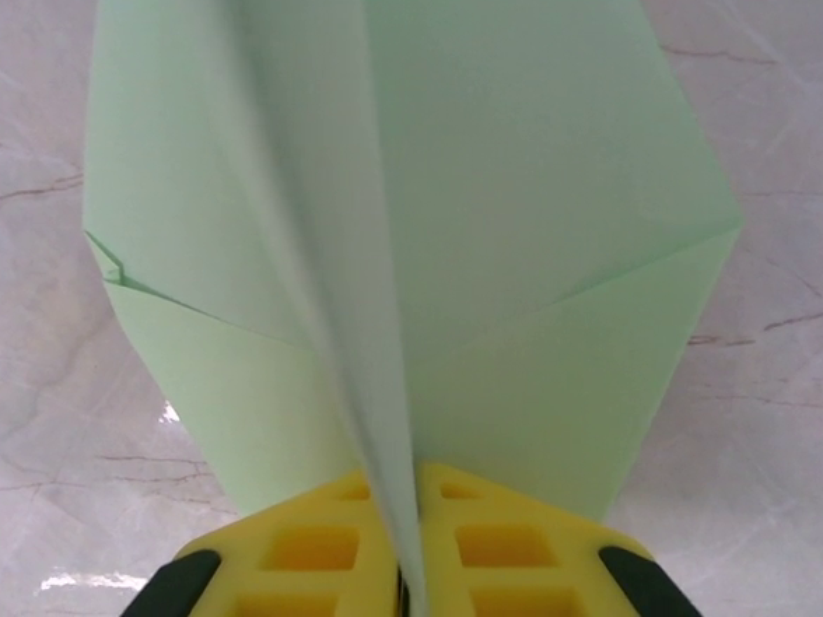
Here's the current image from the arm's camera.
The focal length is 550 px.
tool-frame move to the paper plane at <517, 197>	0.6 in to the right, 1.9 in up, 0.3 in forward
